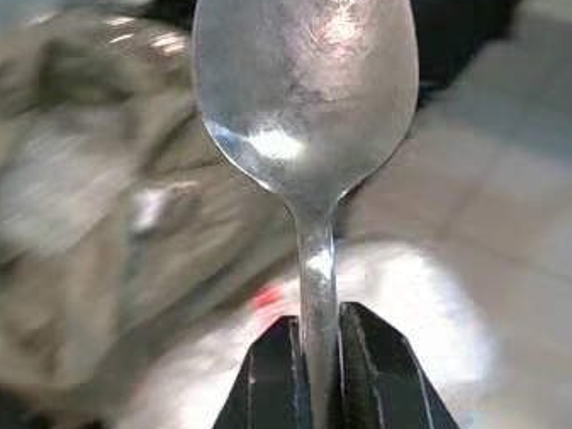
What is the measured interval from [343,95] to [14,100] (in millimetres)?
779

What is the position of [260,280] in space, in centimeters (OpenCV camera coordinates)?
(-3.1, 8.1, 84.4)

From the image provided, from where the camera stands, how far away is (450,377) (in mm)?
778

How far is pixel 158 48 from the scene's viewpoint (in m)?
0.962

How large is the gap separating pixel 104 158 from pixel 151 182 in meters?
0.106

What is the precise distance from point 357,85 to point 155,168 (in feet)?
2.304

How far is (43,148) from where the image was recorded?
0.809m

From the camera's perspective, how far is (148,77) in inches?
36.89

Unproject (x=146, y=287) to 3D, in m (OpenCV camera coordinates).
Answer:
(-0.142, 0.075, 0.700)

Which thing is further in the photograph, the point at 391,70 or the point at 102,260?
the point at 102,260

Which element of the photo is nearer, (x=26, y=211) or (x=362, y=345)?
(x=362, y=345)

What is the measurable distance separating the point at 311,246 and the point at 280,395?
0.120 feet

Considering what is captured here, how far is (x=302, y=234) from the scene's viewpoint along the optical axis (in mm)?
117

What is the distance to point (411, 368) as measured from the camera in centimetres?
8.3

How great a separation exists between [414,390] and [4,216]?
2.385 feet

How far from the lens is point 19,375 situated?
0.631 meters

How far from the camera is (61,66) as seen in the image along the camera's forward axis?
0.845 m

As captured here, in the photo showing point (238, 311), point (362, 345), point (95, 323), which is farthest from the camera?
point (238, 311)

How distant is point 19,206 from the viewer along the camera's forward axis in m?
0.752

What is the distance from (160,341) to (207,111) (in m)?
0.713

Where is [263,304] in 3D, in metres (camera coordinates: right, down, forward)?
(-0.027, 0.108, 0.822)

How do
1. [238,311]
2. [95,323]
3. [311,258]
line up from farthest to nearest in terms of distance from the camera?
[238,311]
[95,323]
[311,258]
